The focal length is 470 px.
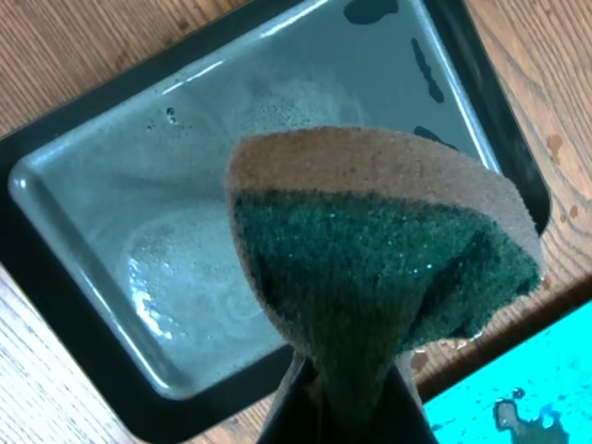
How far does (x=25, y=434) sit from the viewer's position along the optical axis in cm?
31.7

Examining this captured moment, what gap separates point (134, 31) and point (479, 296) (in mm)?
255

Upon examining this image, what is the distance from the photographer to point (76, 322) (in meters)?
0.275

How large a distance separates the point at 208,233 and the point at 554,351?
0.246 meters

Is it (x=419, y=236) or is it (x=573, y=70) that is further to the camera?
(x=573, y=70)

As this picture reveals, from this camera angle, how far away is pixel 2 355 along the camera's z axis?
0.307 meters

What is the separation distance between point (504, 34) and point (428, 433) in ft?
0.904

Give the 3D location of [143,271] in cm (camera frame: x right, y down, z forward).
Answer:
(-8.9, 2.9, 29.2)

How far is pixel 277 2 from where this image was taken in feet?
0.810

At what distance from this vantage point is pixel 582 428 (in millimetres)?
324

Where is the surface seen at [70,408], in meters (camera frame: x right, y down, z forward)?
(-0.141, 0.117, 0.315)

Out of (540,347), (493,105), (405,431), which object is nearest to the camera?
(405,431)

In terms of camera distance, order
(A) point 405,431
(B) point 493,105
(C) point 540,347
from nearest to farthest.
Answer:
(A) point 405,431 < (B) point 493,105 < (C) point 540,347

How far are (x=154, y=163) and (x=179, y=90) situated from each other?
0.143 feet

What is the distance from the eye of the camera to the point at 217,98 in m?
0.271

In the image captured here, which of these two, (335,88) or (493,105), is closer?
(493,105)

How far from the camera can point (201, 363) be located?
0.305 metres

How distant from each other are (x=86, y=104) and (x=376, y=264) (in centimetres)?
22.4

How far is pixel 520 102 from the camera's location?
0.280 metres

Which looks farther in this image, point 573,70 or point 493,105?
point 573,70

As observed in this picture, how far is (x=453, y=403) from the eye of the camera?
31.8 cm

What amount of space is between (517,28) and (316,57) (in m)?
0.125

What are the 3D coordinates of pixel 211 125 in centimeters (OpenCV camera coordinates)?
(-4.7, -5.5, 27.5)
